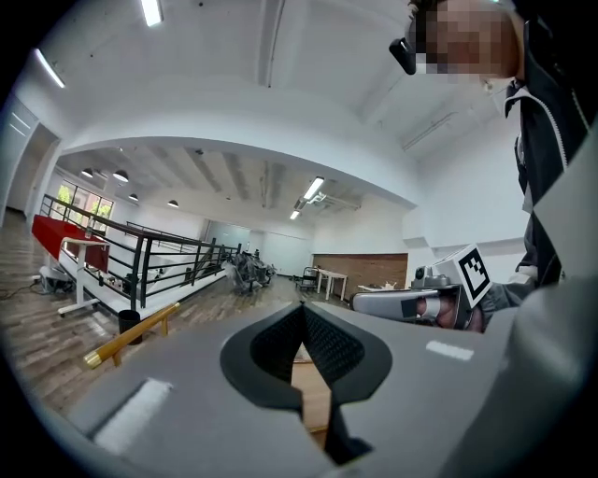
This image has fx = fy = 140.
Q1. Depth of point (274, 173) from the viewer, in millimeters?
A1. 3994 mm.

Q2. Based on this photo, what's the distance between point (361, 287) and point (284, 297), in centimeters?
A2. 203.2 cm.

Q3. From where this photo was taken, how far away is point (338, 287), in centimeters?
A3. 424.8 cm.

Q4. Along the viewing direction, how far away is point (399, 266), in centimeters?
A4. 233.4 cm.

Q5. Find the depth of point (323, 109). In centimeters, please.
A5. 163.1 cm.

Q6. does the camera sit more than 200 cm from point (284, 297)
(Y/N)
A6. Y.

